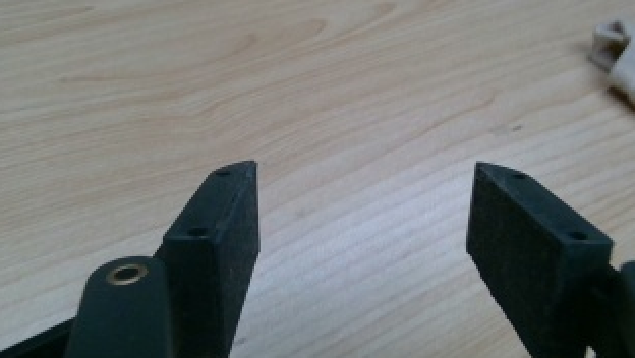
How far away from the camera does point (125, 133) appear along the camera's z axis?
19.3 centimetres

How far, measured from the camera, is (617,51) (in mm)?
251

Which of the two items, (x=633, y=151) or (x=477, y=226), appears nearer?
(x=477, y=226)

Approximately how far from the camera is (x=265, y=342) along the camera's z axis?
0.145 m

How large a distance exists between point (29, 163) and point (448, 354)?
0.577ft

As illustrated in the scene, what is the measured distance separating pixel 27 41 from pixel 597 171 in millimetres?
287

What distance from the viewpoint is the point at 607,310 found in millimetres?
69

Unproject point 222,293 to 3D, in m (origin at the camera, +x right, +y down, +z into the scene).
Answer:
(-0.016, 0.020, 0.076)

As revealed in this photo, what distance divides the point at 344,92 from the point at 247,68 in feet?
0.170

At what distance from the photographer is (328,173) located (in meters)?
0.189

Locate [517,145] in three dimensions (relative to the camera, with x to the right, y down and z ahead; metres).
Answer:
(0.095, -0.016, 0.208)

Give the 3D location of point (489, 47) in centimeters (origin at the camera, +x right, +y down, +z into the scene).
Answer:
(10.0, -7.7, 25.5)

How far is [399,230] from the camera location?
174 millimetres

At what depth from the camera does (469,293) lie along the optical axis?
16.0cm

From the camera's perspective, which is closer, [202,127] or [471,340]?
[471,340]

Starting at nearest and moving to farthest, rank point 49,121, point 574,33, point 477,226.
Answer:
point 477,226 → point 49,121 → point 574,33

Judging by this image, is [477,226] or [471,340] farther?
[471,340]

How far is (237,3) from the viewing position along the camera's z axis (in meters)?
0.262

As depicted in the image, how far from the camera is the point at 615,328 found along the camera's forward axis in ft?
0.217

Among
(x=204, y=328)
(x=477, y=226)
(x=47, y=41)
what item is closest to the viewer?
(x=204, y=328)

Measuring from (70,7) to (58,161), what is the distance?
0.115 metres

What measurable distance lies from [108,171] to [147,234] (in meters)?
0.036
